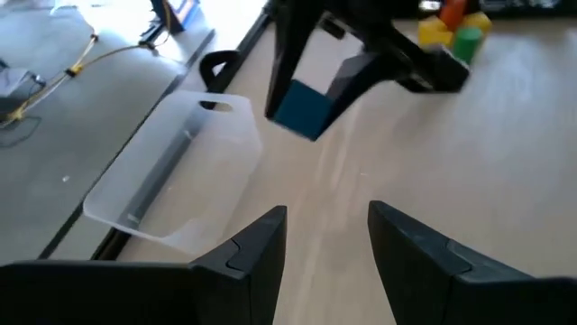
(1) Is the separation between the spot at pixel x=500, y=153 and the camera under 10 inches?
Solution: No
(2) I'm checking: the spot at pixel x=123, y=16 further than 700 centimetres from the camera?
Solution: No
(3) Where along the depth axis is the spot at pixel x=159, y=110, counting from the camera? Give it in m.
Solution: The z-distance from the camera to the spot at pixel x=159, y=110 is 0.389 metres.
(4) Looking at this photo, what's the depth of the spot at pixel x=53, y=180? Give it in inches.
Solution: The distance between the lens and the spot at pixel x=53, y=180 is 68.5 inches.
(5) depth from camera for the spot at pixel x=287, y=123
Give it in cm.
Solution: From the viewpoint of this photo, the spot at pixel x=287, y=123 is 19.1 centimetres away.
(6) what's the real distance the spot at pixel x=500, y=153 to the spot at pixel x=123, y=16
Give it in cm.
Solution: A straight line from the spot at pixel x=500, y=153 to the spot at pixel x=123, y=16 would be 359.3 centimetres long.
